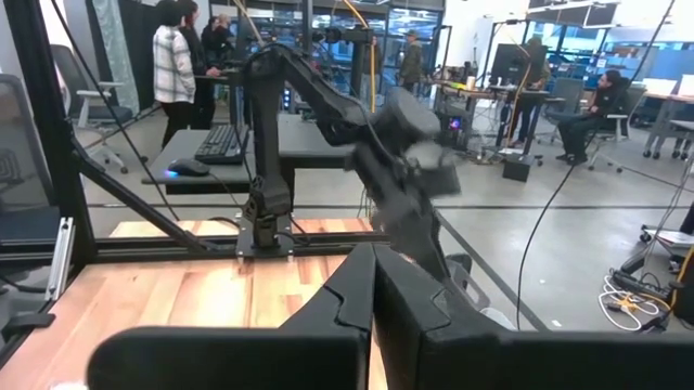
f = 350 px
For the point at (104, 16) and the table at (217, 315), whose distance to the camera is larger? Use a full sentence.
Of the point at (104, 16) and the table at (217, 315), the one sitting further away is the point at (104, 16).
how about the point at (95, 101), is it farther than 2 metres from the camera
True or false?
True
what is distance of the point at (579, 48) to the camera
Round it. Use a full sentence.
In this image, the depth of the point at (579, 48) is roughly 4.9 metres.
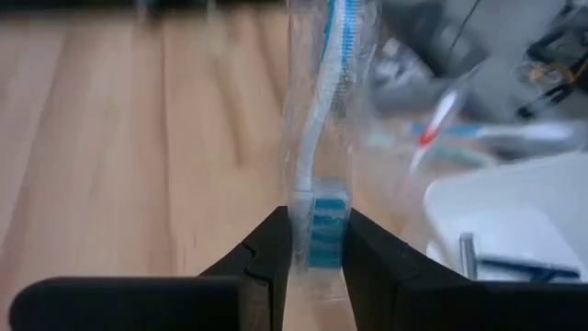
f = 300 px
For the point at (265, 81) and the point at (322, 160), whose distance to the camera is larger? Use a full sentence.
Of the point at (265, 81) and the point at (322, 160), the one sitting further away is the point at (265, 81).
how about the point at (350, 229), is it farther than 0.2 metres from the camera
True or false?
False
what is distance of the point at (54, 102) to the camera
Round it. Use a full sentence.
In this image, the depth of the point at (54, 102) is roughly 0.4 metres.
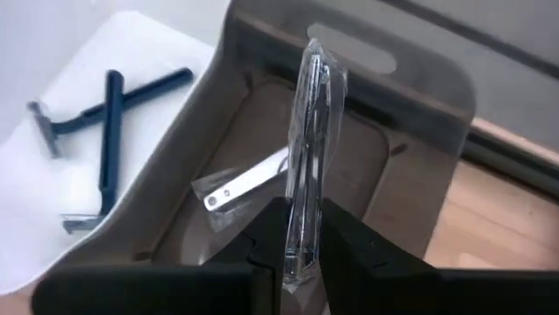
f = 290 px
For the point at (526, 40) and the grey bin at (422, 113), whose distance to the camera is larger? Use a full sentence.
Of the point at (526, 40) and the grey bin at (422, 113), the one sitting further away is the point at (526, 40).
how about the point at (172, 64), is it farther than 0.1 metres from the camera
True or false?
True
what is distance of the point at (49, 31) to the camera
Round it. Use a full sentence.
In this image, the depth of the point at (49, 31) is roughly 0.2 metres.
